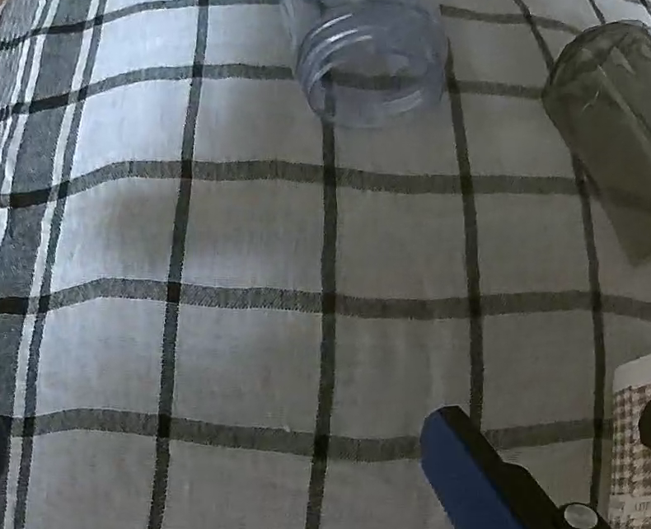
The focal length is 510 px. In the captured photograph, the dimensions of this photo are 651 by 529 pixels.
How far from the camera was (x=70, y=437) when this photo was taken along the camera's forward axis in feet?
0.57

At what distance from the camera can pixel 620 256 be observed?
0.21 metres

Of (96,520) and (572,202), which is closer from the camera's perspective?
(96,520)

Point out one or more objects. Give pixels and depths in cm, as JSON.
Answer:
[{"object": "cloth", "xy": [219, 284], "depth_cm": 19.6}]

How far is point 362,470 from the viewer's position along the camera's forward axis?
0.18 meters

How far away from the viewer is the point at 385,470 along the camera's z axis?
178 mm

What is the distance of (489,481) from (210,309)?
0.442 feet

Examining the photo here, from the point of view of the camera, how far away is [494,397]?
188mm

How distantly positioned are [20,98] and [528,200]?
25.5cm

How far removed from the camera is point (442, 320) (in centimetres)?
19.6

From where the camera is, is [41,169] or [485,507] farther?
[41,169]

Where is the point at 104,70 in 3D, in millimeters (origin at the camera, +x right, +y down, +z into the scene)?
(-108, -100, 225)

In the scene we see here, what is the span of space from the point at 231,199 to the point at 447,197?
91 millimetres

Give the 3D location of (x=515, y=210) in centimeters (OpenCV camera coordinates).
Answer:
(8.5, -2.3, 21.2)

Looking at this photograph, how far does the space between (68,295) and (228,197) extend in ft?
0.26

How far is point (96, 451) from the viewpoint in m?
0.17

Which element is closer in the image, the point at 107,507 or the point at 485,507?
the point at 485,507

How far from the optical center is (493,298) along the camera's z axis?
0.655ft
